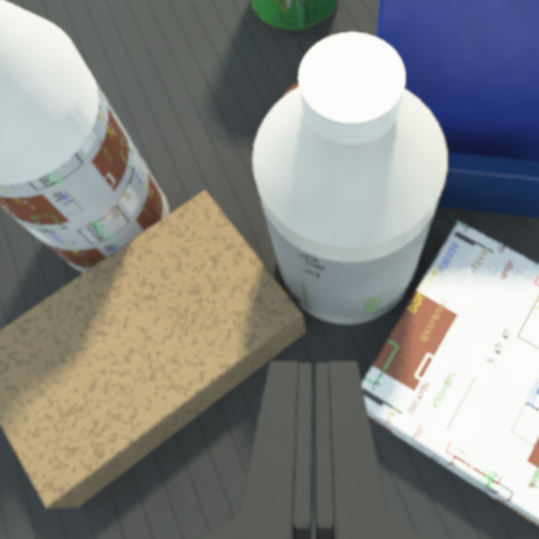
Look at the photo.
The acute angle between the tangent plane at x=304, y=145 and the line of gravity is 34 deg.
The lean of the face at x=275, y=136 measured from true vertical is 33 deg.
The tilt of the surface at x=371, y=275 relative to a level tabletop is 90 deg.
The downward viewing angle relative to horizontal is 71 deg.
